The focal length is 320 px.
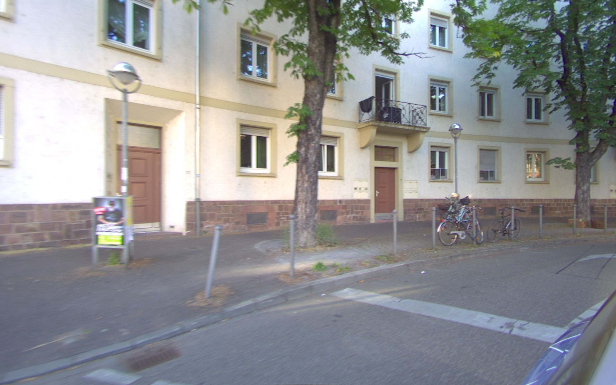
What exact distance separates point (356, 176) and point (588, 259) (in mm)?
7514

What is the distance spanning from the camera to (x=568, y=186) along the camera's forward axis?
1679 cm

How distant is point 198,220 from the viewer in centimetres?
932

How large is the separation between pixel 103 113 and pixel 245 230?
4.98 m

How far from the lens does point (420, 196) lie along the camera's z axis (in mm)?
14462

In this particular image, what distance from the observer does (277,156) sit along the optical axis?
11104 mm

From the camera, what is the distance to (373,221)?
43.6 ft

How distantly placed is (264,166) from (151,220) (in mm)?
4059

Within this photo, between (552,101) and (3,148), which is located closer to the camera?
(3,148)

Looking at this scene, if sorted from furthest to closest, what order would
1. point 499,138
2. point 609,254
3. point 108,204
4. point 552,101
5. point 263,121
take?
point 499,138, point 552,101, point 263,121, point 609,254, point 108,204

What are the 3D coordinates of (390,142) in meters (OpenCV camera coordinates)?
(3.77, -1.94, 13.82)

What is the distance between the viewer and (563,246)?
349 inches

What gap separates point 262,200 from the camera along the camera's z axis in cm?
1074

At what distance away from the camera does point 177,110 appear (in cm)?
920

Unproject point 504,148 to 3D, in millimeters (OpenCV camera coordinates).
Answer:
(10134, -1988, 16116)

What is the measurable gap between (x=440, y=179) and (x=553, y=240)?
586 cm

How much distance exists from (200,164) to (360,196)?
257 inches

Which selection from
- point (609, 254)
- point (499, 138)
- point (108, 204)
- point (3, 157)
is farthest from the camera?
point (499, 138)

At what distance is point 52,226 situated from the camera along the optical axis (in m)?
7.19

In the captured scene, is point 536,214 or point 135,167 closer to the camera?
point 135,167

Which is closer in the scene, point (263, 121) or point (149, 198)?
point (149, 198)

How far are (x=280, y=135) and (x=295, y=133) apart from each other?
11.5 feet

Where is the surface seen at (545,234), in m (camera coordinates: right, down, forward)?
(7.88, 1.43, 10.40)
